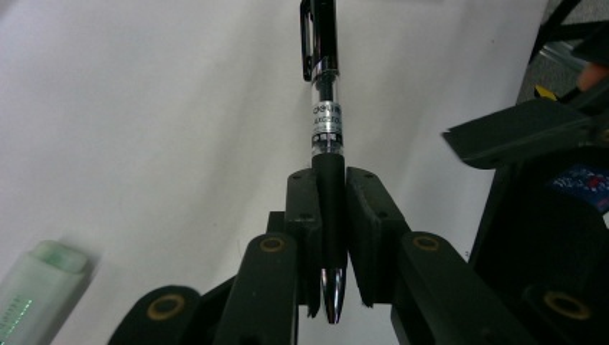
how far away is point (579, 269) from the pale green highlighter located at (40, 286)
[meters] Roughly is fine.
Somewhere around 0.33 m.
how far away is point (563, 226) from point (397, 58)
[meters] Roughly is fine.
Somewhere around 0.19 m.
how far away is point (603, 246) from point (510, 153)
[meters] Roughly is fine.
Somewhere around 0.20 m.
how far away is point (118, 68) from point (75, 322)
[meters] Roughly is fine.
Somewhere around 0.13 m.
Range to point (118, 68)? [meters] Roughly is fine.
0.17 m, roughly.
